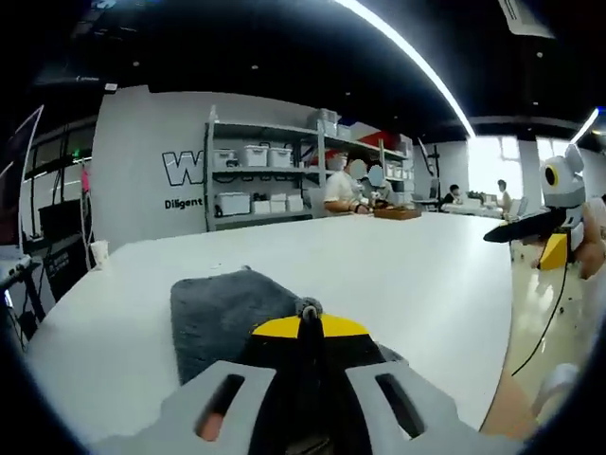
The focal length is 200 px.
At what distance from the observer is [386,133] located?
454.9cm

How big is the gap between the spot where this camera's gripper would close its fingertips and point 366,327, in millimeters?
164

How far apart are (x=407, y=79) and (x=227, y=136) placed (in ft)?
9.68

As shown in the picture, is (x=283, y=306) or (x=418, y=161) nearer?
(x=283, y=306)

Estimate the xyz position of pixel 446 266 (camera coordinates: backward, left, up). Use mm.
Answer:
(-405, -350, -100)

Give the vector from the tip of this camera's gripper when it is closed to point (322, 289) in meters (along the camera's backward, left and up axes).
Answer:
(-0.237, -0.032, -0.067)

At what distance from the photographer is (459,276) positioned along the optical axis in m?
0.34

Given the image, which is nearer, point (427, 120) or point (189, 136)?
point (189, 136)

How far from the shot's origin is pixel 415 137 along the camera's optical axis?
188.82 inches

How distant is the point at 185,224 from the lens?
2.32 metres

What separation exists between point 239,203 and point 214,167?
561 millimetres

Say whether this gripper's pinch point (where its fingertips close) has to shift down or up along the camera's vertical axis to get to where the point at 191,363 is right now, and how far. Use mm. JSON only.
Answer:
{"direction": "down", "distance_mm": 84}

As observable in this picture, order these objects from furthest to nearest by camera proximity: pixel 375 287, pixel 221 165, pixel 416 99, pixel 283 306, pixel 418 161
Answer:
pixel 418 161
pixel 416 99
pixel 221 165
pixel 375 287
pixel 283 306

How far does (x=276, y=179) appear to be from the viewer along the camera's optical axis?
3040 millimetres

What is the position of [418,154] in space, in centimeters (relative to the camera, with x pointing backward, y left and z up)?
(-512.7, -342.6, 218.4)

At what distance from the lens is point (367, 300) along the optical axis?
310 millimetres

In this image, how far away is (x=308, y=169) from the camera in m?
2.64

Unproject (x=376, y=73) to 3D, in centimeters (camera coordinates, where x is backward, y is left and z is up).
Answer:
(-223.0, -105.6, 231.0)

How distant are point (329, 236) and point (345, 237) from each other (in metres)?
0.07

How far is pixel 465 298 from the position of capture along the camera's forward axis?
253 mm

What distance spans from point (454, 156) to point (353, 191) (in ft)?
17.02

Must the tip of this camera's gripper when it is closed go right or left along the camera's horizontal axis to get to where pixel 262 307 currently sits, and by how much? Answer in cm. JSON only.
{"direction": "left", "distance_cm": 5.6}

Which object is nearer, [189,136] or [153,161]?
[153,161]

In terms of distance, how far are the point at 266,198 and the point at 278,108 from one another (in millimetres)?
1549

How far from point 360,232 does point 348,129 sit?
2.81 m

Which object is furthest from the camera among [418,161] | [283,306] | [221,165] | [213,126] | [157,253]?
[418,161]

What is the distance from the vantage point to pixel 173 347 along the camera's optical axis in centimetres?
18.0
